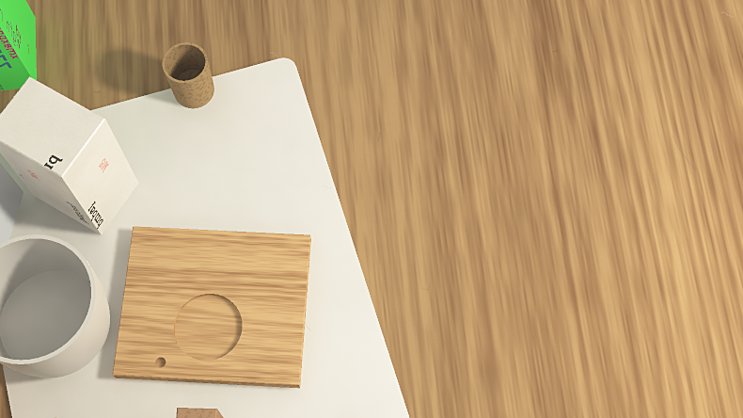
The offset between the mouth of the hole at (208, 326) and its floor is 4 millimetres.
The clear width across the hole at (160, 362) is 7 millimetres.
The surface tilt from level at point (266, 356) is 0 deg.
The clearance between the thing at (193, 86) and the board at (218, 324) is 95 millimetres.
